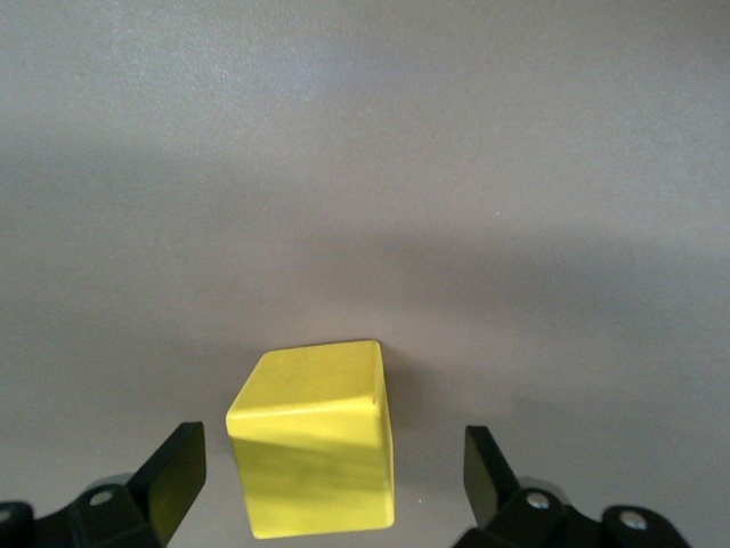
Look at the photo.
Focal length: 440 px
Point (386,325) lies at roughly 17.8 cm from the camera.
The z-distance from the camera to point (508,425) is 18.5 cm.
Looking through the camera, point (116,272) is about 17.9 cm away.
